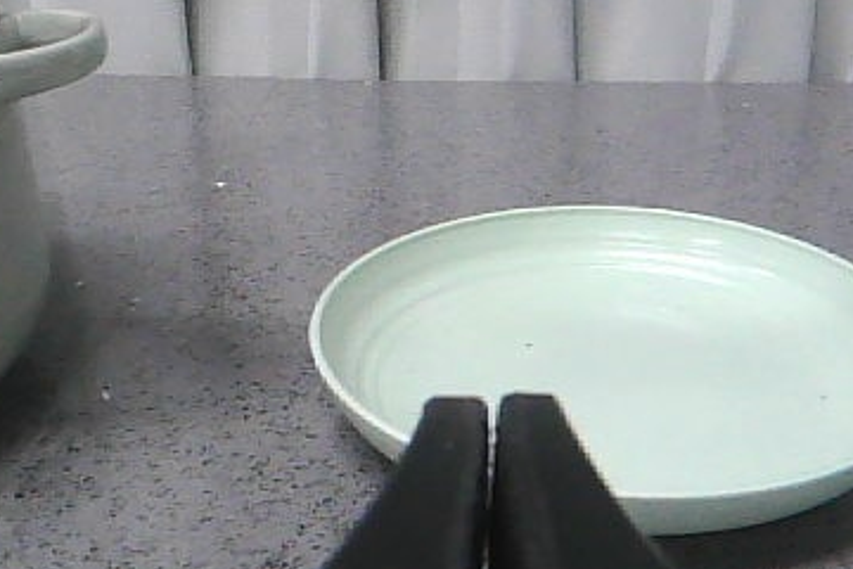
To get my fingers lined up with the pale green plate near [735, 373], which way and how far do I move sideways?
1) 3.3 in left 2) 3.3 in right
2)
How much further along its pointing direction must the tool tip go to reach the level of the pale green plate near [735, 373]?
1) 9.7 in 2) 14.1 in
1)
